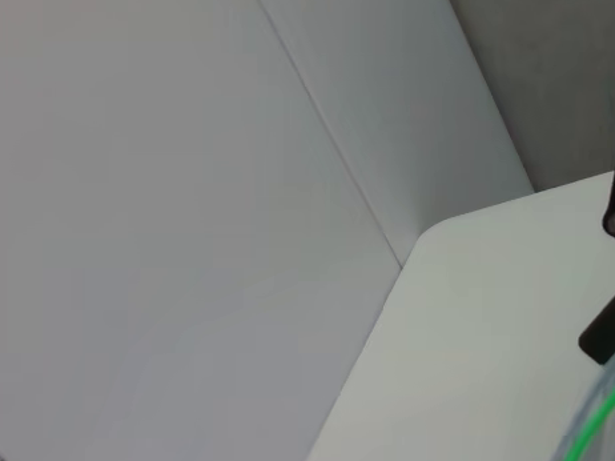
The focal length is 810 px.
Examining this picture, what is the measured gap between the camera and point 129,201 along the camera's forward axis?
452 mm

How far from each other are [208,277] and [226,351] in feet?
0.152

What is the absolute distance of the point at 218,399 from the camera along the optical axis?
479 mm

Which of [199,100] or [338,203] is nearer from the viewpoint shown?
[199,100]

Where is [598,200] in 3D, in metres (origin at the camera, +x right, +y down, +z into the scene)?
(0.225, -0.023, 0.639)

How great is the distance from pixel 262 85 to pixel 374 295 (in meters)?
0.193

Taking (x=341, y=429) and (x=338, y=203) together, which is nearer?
(x=341, y=429)

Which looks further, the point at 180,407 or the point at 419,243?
the point at 419,243

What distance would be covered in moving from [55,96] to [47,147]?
0.097 feet

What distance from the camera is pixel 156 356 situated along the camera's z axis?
0.444 metres

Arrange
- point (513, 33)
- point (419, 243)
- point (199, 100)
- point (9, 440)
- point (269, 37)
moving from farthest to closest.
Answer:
point (513, 33), point (419, 243), point (269, 37), point (199, 100), point (9, 440)

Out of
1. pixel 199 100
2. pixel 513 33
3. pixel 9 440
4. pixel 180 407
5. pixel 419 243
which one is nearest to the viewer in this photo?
pixel 9 440

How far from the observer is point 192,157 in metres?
0.505

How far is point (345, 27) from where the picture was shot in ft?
2.322

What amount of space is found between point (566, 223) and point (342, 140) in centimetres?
18.6

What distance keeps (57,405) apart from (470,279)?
35.4 cm

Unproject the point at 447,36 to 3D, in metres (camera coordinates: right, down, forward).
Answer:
(0.151, -0.209, 0.888)

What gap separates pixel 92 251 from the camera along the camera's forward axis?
0.421m

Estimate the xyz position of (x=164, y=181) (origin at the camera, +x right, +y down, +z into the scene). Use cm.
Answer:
(-8.5, -2.9, 47.9)

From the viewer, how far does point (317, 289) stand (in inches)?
23.23

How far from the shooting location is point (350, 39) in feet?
2.332

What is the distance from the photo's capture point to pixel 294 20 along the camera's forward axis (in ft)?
2.109

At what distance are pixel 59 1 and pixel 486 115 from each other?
60.2cm
